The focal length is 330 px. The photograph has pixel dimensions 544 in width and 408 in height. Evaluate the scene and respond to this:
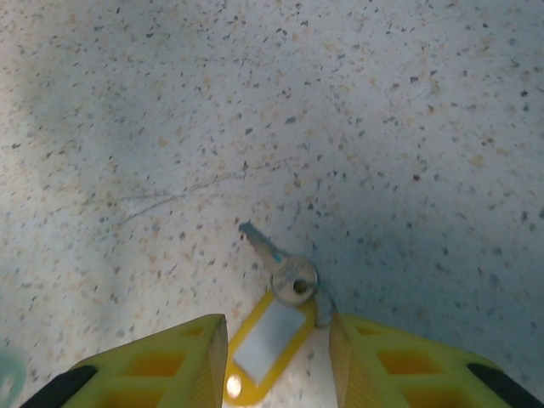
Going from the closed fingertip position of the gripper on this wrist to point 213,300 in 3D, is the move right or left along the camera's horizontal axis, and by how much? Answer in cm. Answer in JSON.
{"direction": "left", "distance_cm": 2.6}

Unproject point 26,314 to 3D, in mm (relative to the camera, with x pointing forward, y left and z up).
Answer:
(163, 122, -53)

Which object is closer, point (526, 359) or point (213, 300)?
point (526, 359)

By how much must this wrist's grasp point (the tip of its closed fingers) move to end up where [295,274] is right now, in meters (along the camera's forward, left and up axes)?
(0.034, -0.007, 0.009)

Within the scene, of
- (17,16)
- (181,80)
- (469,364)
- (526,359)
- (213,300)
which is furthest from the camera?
(17,16)

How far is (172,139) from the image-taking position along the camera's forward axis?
15.4 cm

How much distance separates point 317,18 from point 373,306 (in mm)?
120

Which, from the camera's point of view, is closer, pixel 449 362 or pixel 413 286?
pixel 449 362

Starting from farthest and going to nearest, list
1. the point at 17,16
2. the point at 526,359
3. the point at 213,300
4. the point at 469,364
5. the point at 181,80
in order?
the point at 17,16 → the point at 181,80 → the point at 213,300 → the point at 526,359 → the point at 469,364

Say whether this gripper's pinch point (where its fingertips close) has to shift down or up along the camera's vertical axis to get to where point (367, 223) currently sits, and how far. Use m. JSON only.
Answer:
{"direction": "up", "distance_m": 0.029}

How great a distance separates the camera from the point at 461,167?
11.7 cm

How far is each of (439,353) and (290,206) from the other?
7.7 cm

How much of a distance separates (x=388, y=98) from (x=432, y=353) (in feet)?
0.311

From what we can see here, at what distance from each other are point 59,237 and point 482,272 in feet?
0.607

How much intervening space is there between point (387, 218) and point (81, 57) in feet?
0.590

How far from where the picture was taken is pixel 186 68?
0.518 ft

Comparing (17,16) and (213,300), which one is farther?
(17,16)

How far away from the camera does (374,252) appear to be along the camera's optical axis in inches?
4.75

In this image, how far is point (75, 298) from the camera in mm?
156

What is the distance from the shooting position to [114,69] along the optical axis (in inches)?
6.75

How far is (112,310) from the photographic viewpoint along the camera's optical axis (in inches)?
5.87

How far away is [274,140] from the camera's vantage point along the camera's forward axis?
13.9 centimetres

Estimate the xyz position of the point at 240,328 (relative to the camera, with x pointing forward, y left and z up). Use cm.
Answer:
(12.6, 1.3, -4.6)

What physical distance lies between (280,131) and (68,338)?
0.137 metres

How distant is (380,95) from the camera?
129 millimetres

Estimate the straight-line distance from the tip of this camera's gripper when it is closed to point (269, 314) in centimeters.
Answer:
3.3

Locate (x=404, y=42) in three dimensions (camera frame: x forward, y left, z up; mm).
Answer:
(129, -51, 65)
